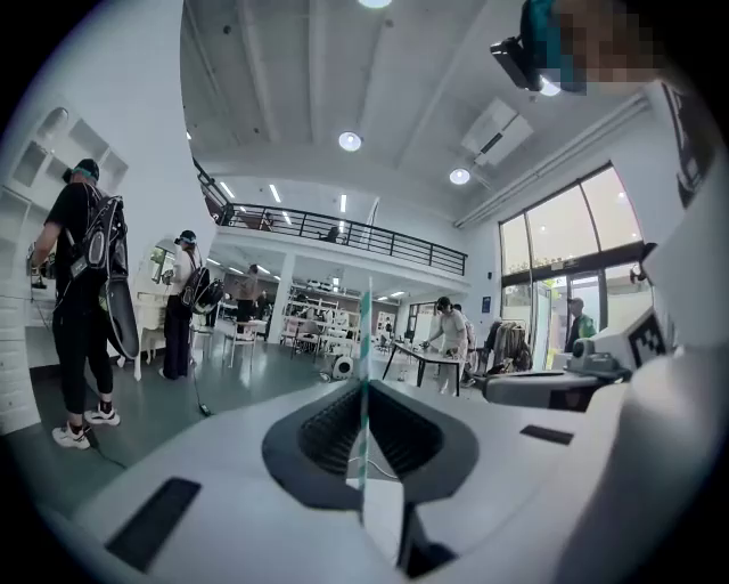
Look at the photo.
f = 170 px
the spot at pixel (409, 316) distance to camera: 6.3 m
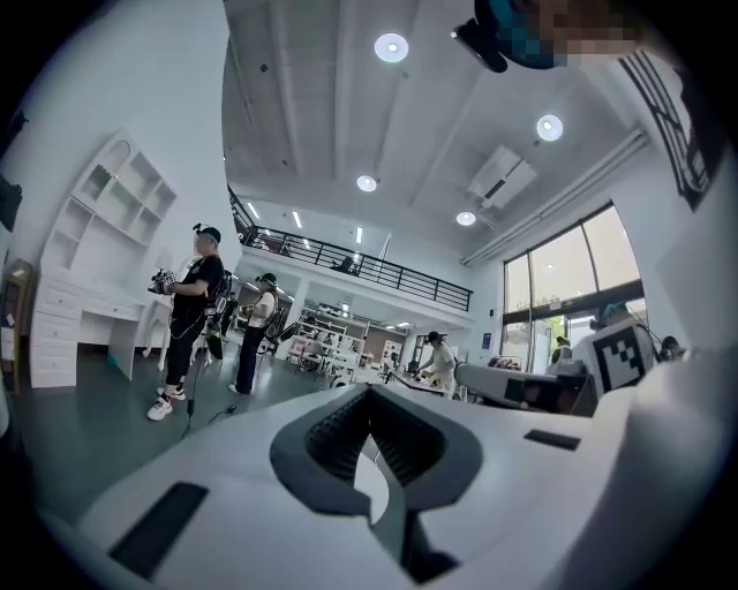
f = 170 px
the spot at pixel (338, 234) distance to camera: 7.8 m
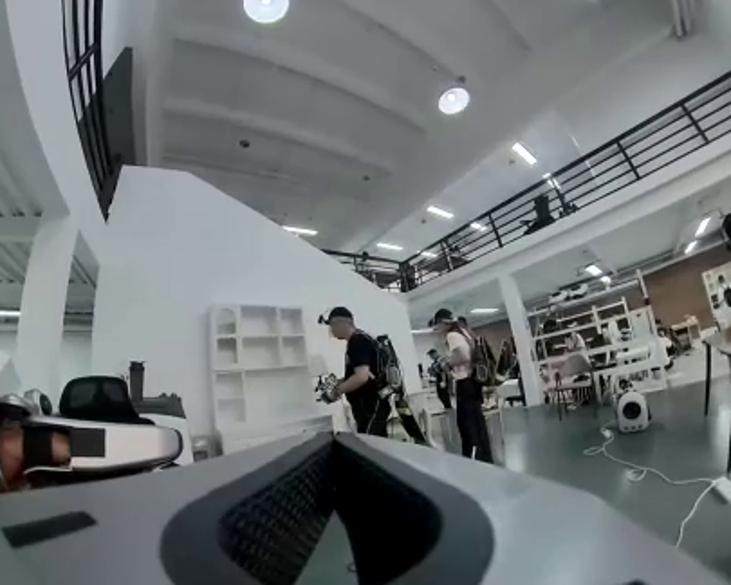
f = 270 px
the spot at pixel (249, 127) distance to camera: 5.0 m
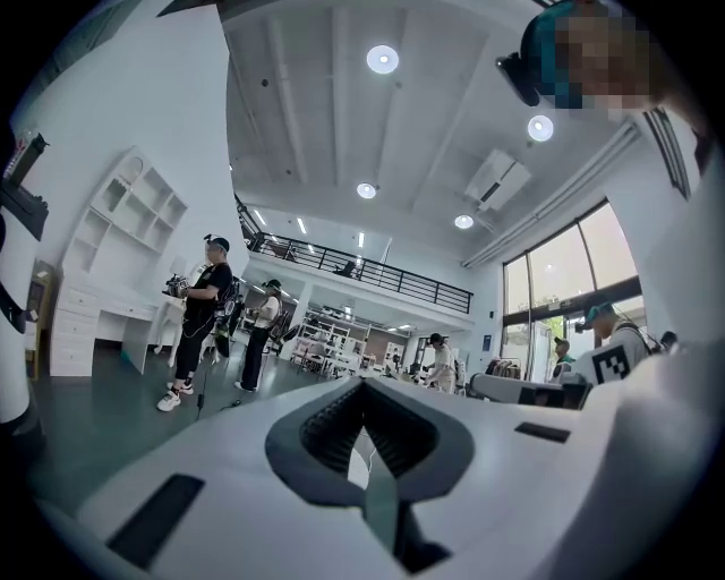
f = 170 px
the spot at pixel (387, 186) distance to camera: 5.2 m
